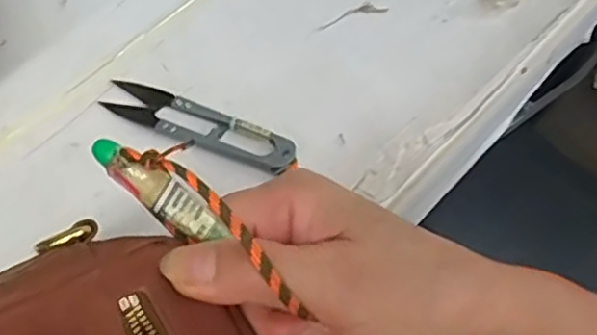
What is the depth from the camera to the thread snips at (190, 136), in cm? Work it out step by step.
Opposite edges: (113, 84), (296, 154)
Physical size across the line of sight ≈ 9.6 cm
Size in the image = sqrt((296 - 113)^2 + (154 - 84)^2) = 196 px
Focal length ≈ 680 px
Distance = focal length * physical size / size in the image = 680 * 9.6 / 196 = 33.3 cm
